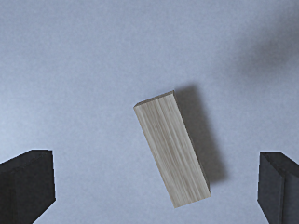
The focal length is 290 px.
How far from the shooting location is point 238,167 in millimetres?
228

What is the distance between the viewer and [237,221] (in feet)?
0.782

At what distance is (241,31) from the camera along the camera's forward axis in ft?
0.672

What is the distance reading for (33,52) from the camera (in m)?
0.230

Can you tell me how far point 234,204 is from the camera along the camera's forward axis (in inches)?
9.26

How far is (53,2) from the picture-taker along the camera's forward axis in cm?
22.0

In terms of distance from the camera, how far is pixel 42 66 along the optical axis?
232 millimetres

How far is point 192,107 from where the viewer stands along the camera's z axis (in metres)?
0.222

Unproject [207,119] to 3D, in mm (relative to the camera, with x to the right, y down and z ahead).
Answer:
(46, 6, 223)

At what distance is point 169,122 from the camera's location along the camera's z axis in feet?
0.686

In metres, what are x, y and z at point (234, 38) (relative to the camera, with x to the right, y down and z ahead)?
(0.064, -0.055, 0.207)

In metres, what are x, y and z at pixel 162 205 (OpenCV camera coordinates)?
(0.012, 0.080, 0.244)
